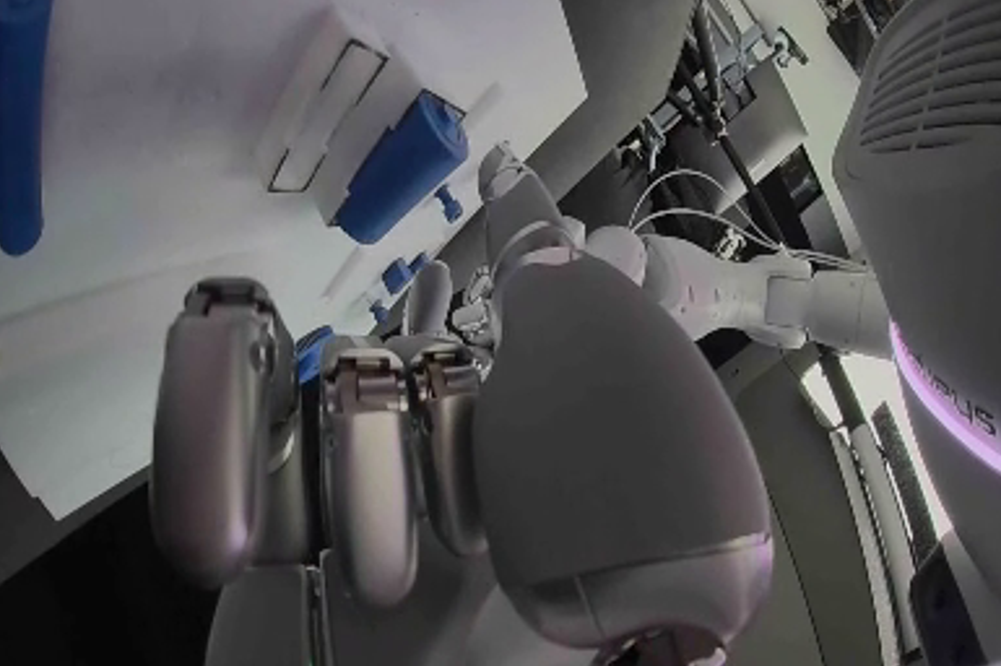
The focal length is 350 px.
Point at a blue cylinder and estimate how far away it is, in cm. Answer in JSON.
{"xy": [414, 157], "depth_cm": 12.9}
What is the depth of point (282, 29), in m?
0.077
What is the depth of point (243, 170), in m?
0.103
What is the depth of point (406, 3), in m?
0.102
